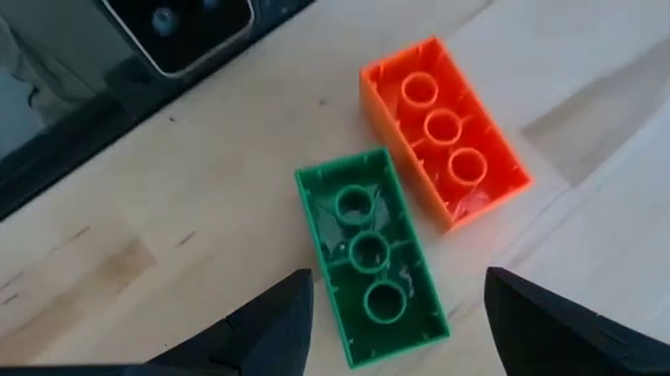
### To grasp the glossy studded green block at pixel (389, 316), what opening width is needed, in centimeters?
About 3.2 cm

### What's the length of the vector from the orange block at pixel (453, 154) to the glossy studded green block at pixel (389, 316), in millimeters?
About 57 mm

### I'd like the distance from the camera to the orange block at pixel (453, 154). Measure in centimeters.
About 13.1 cm

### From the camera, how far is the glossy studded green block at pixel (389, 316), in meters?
About 0.121 m

